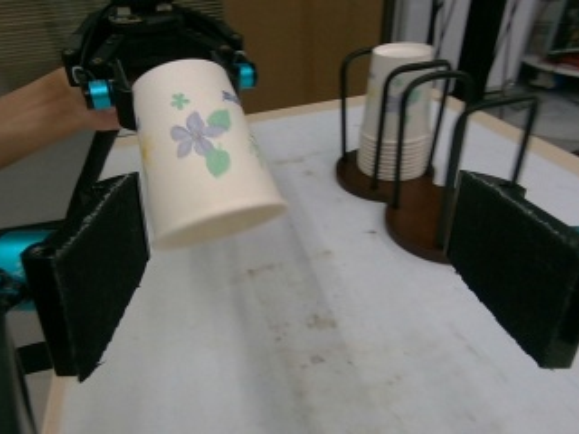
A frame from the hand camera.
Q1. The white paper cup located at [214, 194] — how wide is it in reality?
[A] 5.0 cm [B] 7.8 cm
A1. A

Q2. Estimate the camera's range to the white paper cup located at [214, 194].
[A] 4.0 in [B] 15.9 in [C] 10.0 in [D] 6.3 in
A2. D

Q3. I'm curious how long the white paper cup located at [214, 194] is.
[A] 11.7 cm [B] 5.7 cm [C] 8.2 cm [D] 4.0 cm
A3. C

